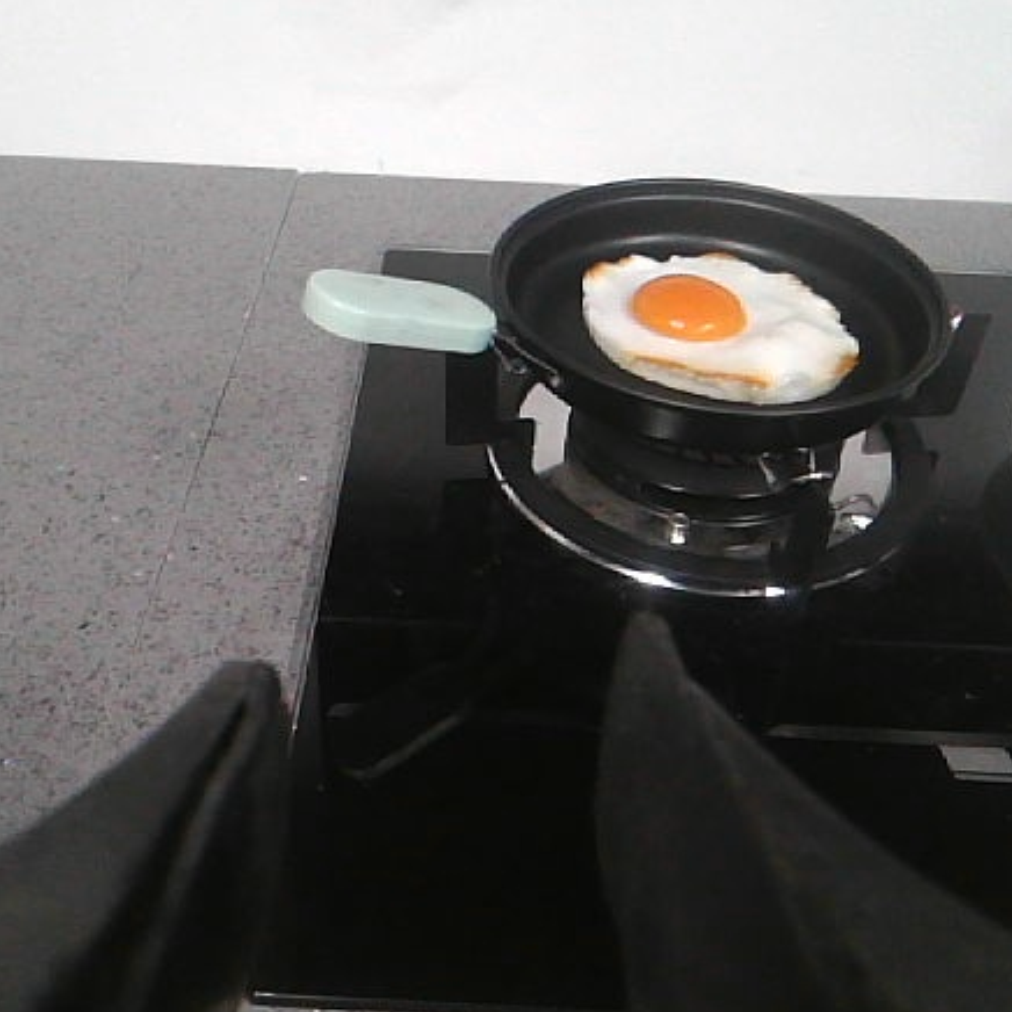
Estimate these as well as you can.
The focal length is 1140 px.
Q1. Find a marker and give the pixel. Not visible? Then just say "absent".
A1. absent

Q2. Can you see a black frying pan?
A2. Yes

